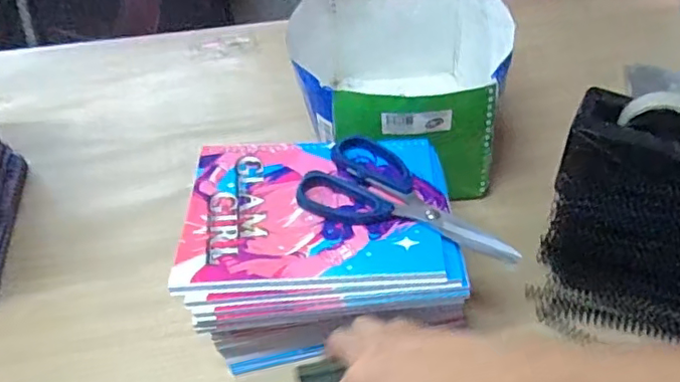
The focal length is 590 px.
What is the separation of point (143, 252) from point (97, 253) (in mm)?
46

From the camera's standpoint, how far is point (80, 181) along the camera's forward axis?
0.68m

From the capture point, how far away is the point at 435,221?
1.473 feet

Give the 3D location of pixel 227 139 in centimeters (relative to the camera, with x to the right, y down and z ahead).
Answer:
(-13.2, -6.2, 72.7)

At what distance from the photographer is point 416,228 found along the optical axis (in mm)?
449

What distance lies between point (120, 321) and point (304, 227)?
0.679ft

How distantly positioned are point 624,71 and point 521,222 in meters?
0.34

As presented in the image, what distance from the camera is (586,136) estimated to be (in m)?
0.56

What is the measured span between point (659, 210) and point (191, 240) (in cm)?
41.2

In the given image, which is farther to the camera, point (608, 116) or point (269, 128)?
point (269, 128)

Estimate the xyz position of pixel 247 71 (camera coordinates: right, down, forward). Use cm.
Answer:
(-12.2, -16.0, 81.5)

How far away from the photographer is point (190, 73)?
0.81 meters

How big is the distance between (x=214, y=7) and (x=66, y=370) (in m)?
2.01

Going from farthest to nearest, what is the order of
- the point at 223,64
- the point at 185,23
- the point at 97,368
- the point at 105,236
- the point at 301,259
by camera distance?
the point at 185,23, the point at 223,64, the point at 105,236, the point at 97,368, the point at 301,259

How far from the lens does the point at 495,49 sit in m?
0.64

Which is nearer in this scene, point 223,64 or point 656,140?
point 656,140

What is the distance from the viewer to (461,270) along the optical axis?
1.413 feet

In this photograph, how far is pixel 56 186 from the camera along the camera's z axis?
2.227ft

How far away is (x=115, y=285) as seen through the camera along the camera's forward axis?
0.58 meters

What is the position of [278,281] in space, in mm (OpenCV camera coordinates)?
(-44, 65, 430)

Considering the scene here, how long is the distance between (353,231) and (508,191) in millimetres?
239

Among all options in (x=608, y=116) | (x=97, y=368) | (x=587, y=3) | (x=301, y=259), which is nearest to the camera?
(x=301, y=259)

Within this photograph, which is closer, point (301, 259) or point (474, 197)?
point (301, 259)
